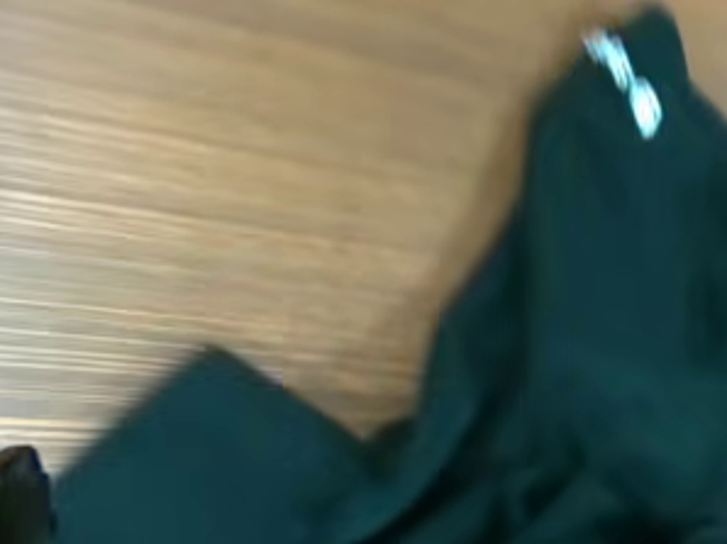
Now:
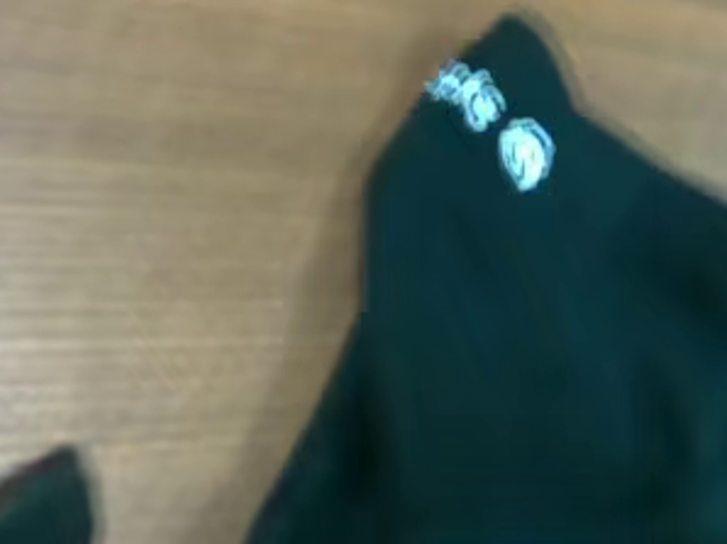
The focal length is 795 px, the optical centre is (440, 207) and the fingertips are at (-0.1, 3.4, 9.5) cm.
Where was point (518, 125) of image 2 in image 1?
[642, 87]
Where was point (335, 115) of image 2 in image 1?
[514, 58]
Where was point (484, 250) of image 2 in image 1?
[606, 170]
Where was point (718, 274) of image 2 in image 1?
out of view
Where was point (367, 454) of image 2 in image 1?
[512, 290]
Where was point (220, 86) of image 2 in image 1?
[442, 24]
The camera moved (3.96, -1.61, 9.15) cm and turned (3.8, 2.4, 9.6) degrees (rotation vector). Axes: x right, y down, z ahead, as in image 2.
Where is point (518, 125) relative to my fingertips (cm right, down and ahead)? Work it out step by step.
In image 1: (642, 87)
Lens distortion: small
Corrected for the turn = (642, 87) rotated by (-3.8, -2.4, -9.6) degrees = (587, 113)
Parallax in x = 587 − 518 = 69 px
Pixels from centre = 587 − 440 = 147 px
Depth = (focal length × move right − pixels from centre × move ahead) / parallax = (795 × 3.96 − 147 × 9.15) / 69 = (3148.2 − 1345.05) / 69 = 1803.15 / 69 = 26.1 cm
Right of the camera = (x − centre x) × depth / focal length = (518 − 440) × 26.1 / 795 = 2.6 cm
Down from the camera = (y − centre y) × depth / focal length = (125 − 207) × 26.1 / 795 = -2.7 cm
Offset = (right, down, depth) − fingertips = (2.6, -2.7, 26.1) − (-0.1, 3.4, 9.5) = (2.7, -6.1, 16.6) cm
Would the fingertips close on that exact spot? no
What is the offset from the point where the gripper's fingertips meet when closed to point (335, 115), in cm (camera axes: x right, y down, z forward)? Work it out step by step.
In image 1: (514, 58)
Lens distortion: small
Corrected for the turn = (514, 58) rotated by (-3.8, -2.4, -9.6) degrees = (459, 105)
Parallax in x = 459 − 335 = 124 px
Pixels from centre = 459 − 440 = 19 px
Depth = (focal length × move right − pixels from centre × move ahead) / parallax = (795 × 3.96 − 19 × 9.15) / 124 = (3148.2 − 173.85) / 124 = 2974.35 / 124 = 24.0 cm
Right of the camera = (x − centre x) × depth / focal length = (335 − 440) × 24.0 / 795 = -3.2 cm
Down from the camera = (y − centre y) × depth / focal length = (115 − 207) × 24.0 / 795 = -2.8 cm
Offset = (right, down, depth) − fingertips = (-3.2, -2.8, 24.0) − (-0.1, 3.4, 9.5) = (-3.1, -6.2, 14.5) cm
Would the fingertips close on that exact spot? no
